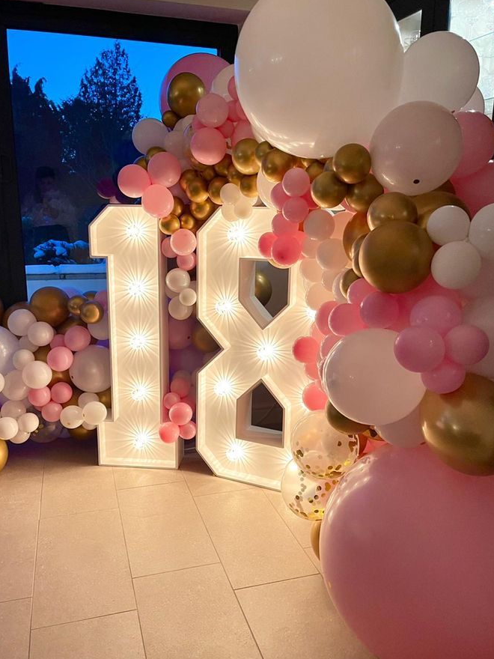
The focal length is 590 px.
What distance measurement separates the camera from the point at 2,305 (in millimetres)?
2832

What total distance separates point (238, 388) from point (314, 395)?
1.74 feet

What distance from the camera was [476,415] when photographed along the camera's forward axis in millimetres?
1218

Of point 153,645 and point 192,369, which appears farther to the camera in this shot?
point 192,369

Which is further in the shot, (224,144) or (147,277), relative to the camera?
(147,277)

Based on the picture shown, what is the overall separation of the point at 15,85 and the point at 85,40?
408mm

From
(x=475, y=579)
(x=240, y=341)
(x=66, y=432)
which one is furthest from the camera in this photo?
(x=66, y=432)

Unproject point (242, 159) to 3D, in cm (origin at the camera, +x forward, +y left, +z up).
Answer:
(199, 2, 58)

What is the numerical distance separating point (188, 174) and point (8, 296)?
4.15 ft

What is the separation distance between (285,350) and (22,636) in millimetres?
1348

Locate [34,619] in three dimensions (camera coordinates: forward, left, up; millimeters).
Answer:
(1754, 644, -877)

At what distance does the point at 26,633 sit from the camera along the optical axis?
1700mm

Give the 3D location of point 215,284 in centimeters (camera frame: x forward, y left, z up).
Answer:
(250, 14, 19)

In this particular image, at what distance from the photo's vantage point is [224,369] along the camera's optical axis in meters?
2.54

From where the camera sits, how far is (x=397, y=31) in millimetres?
1510

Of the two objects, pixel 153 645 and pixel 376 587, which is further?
pixel 153 645

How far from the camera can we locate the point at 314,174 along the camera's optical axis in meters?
1.69

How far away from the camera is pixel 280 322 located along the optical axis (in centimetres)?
239

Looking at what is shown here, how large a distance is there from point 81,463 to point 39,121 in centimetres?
168

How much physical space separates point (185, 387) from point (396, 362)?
5.05 ft

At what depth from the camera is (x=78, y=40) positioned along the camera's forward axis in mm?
2864

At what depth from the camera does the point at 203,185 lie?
228cm

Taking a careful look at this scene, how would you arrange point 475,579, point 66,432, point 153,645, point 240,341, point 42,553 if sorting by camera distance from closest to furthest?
point 475,579
point 153,645
point 42,553
point 240,341
point 66,432
